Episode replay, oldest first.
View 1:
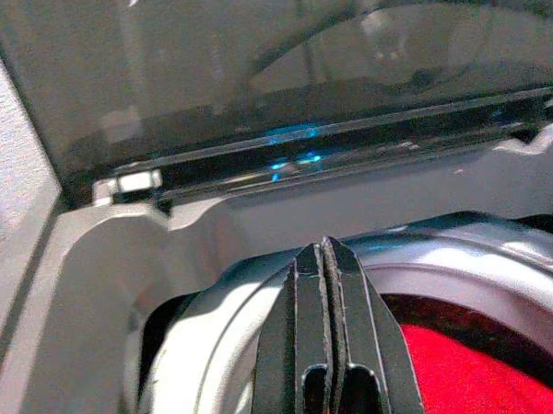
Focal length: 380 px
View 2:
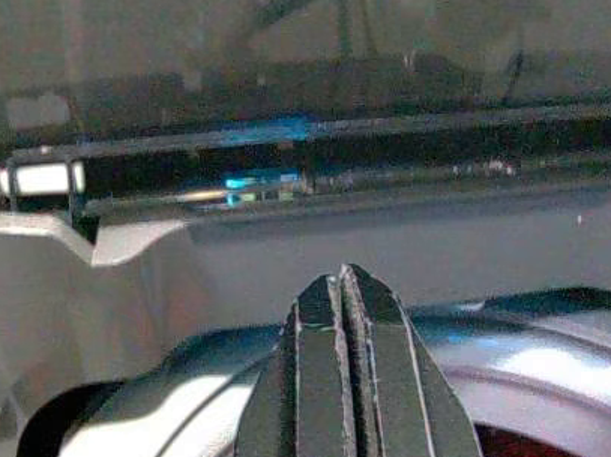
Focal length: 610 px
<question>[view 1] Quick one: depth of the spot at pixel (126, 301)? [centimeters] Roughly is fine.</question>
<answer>25 centimetres.</answer>
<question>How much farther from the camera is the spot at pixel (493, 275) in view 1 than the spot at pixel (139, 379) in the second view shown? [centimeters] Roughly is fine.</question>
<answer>6 centimetres.</answer>
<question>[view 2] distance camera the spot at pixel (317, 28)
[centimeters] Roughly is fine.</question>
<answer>26 centimetres.</answer>
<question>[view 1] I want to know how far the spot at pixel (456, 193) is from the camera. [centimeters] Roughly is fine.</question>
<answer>32 centimetres.</answer>
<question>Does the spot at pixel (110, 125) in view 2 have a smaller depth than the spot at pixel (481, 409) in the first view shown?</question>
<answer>Yep.</answer>
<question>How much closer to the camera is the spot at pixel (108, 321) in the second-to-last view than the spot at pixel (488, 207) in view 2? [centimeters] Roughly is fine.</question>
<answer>6 centimetres.</answer>
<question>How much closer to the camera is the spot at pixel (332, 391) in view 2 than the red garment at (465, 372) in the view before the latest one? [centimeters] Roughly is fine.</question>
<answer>30 centimetres.</answer>
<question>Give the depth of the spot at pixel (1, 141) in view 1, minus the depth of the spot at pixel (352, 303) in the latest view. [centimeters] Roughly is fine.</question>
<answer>29 centimetres.</answer>
